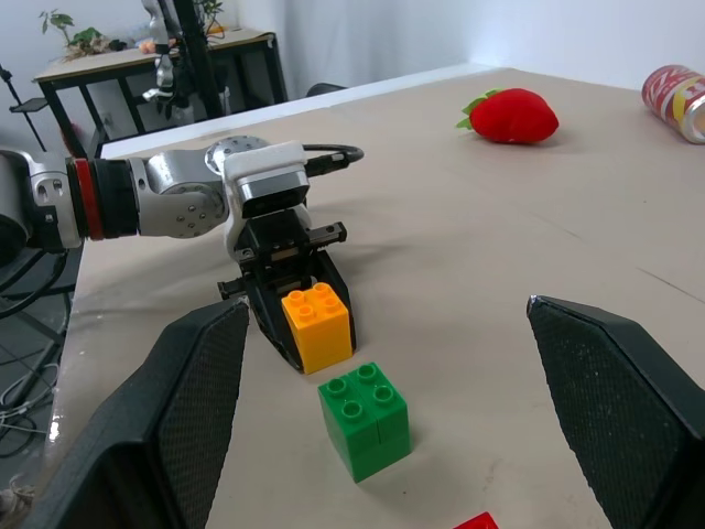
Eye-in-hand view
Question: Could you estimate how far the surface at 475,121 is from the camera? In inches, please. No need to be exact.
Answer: 21 in

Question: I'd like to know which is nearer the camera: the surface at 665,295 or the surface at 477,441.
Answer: the surface at 477,441

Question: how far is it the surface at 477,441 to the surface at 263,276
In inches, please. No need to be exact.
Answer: 7 in

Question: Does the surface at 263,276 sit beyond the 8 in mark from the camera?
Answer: yes

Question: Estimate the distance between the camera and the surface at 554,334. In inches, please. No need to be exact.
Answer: 4 in

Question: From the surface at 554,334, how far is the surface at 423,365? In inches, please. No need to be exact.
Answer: 7 in

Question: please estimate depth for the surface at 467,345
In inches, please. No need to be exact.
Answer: 10 in

